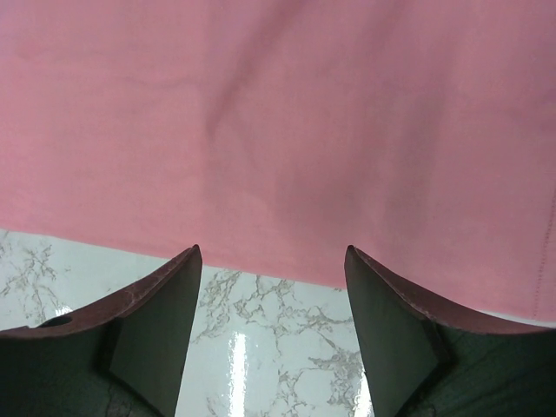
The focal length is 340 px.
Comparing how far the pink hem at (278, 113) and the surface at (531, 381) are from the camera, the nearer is the surface at (531, 381).
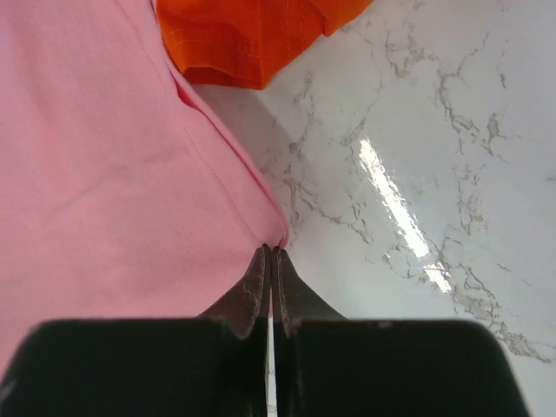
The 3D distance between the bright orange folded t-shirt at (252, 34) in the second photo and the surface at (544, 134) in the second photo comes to 0.146m.
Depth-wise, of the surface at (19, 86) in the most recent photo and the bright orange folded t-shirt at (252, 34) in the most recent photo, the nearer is the bright orange folded t-shirt at (252, 34) in the most recent photo.
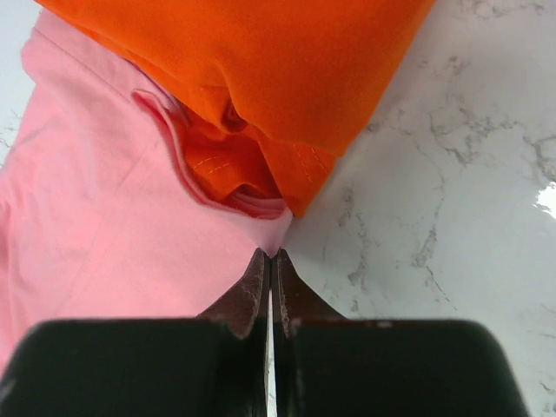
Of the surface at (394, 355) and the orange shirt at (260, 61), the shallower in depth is the surface at (394, 355).
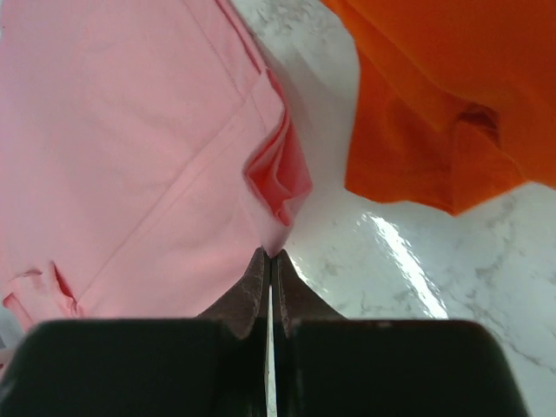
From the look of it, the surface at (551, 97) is 0.081m from the camera.
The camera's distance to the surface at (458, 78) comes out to 0.091m.
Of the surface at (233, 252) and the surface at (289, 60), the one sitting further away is the surface at (233, 252).
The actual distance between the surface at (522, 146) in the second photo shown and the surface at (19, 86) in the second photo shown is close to 0.263m.
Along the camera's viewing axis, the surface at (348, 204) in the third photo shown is 0.140m out.
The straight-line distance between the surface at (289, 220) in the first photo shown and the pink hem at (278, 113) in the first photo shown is 0.061m.
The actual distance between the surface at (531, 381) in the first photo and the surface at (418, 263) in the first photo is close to 0.146m.
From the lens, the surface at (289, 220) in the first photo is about 0.199m away.
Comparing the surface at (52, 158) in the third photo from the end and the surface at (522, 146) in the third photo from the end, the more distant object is the surface at (52, 158) in the third photo from the end.
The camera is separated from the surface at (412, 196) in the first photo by 0.177m.
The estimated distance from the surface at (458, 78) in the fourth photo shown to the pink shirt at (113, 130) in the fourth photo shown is 0.260m.
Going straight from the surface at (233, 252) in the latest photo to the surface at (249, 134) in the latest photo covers 0.084m.
